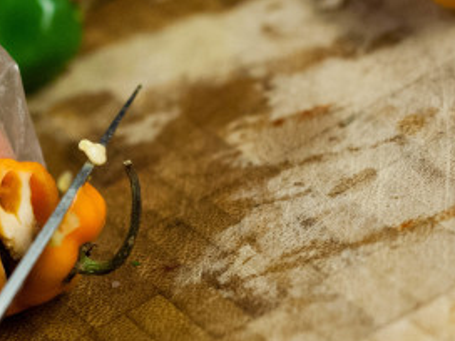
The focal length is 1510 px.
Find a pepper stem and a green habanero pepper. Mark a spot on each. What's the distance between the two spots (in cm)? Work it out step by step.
Pepper stem: at (126, 244), depth ≈ 32.9 cm
Green habanero pepper: at (29, 22), depth ≈ 41.9 cm
Gap across the image ≈ 6.4 cm
Depth gap = 41.9 - 32.9 = 9.0 cm
Distance = sqrt(gap across the image^2 + depth gap^2) = sqrt(6.4^2 + 9.0^2) = 11.0 cm
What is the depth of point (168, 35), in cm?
43.7
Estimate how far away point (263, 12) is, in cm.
43.7
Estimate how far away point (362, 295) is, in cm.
32.0
